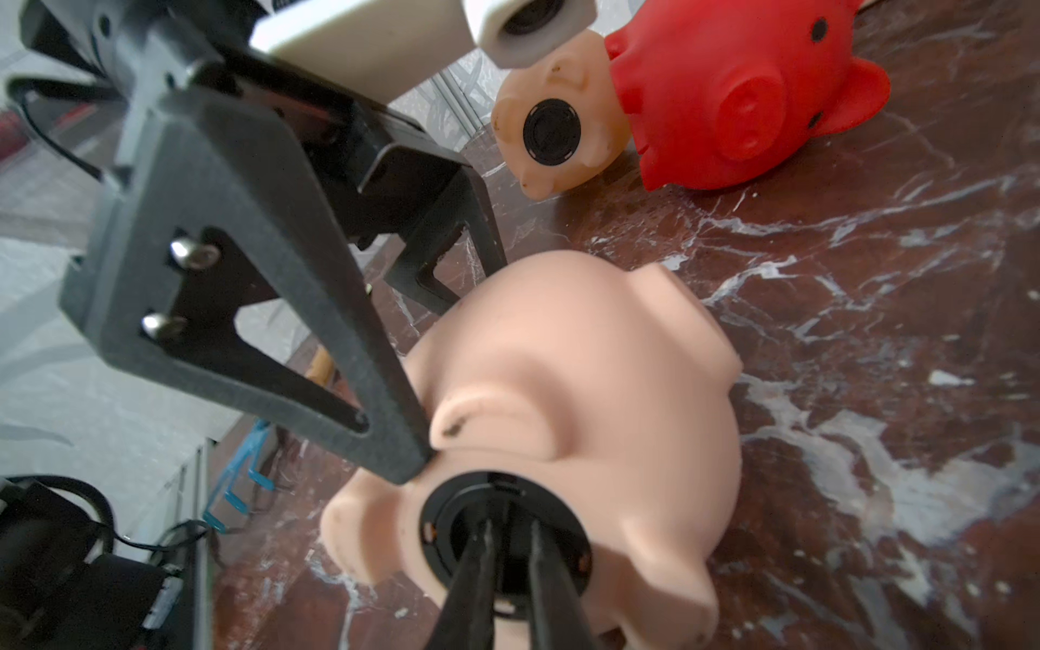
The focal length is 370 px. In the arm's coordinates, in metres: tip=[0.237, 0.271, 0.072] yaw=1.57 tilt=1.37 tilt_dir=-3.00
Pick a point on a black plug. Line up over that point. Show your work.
Black plug: at (440, 524)
Where the gripper would land: (510, 536)
Error right in the picture ≈ -0.012 m
Error up in the picture ≈ 0.001 m
Picture right, in the arm's axes = (cos(yaw), sin(yaw)) = (cos(1.57), sin(1.57)) = (0.001, 1.000)
Picture up, in the arm's axes = (-sin(yaw), cos(yaw)) = (-1.000, 0.001)
Move = error right × picture right + error up × picture up = -0.012 × (0.001, 1.000) + 0.001 × (-1.000, 0.001) = (-0.001, -0.012) m
Target = tip + move = (0.237, 0.271) + (-0.001, -0.012) = (0.236, 0.259) m
Distance to move = √((-0.001)² + (-0.012)²) = 0.012 m
Lined up already (within 0.02 m)? 0.012 < 0.02, so yes
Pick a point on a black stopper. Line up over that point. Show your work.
Black stopper: at (551, 131)
Where the gripper would land: (510, 536)
Error right in the picture ≈ 0.040 m
Error up in the picture ≈ 0.266 m
Picture right, in the arm's axes = (cos(yaw), sin(yaw)) = (cos(1.57), sin(1.57)) = (0.001, 1.000)
Picture up, in the arm's axes = (-sin(yaw), cos(yaw)) = (-1.000, 0.001)
Move = error right × picture right + error up × picture up = 0.040 × (0.001, 1.000) + 0.266 × (-1.000, 0.001) = (-0.266, 0.040) m
Target = tip + move = (0.237, 0.271) + (-0.266, 0.040) = (-0.029, 0.311) m
Distance to move = √((-0.266)² + 0.040²) = 0.269 m
Lined up already (within 0.02 m)? 0.269 ≥ 0.02, so no
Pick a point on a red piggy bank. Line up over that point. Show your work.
Red piggy bank: at (732, 96)
Where the gripper would land: (510, 536)
Error right in the picture ≈ 0.119 m
Error up in the picture ≈ 0.144 m
Picture right, in the arm's axes = (cos(yaw), sin(yaw)) = (cos(1.57), sin(1.57)) = (0.001, 1.000)
Picture up, in the arm's axes = (-sin(yaw), cos(yaw)) = (-1.000, 0.001)
Move = error right × picture right + error up × picture up = 0.119 × (0.001, 1.000) + 0.144 × (-1.000, 0.001) = (-0.144, 0.119) m
Target = tip + move = (0.237, 0.271) + (-0.144, 0.119) = (0.093, 0.390) m
Distance to move = √((-0.144)² + 0.119²) = 0.187 m
Lined up already (within 0.02 m)? 0.187 ≥ 0.02, so no
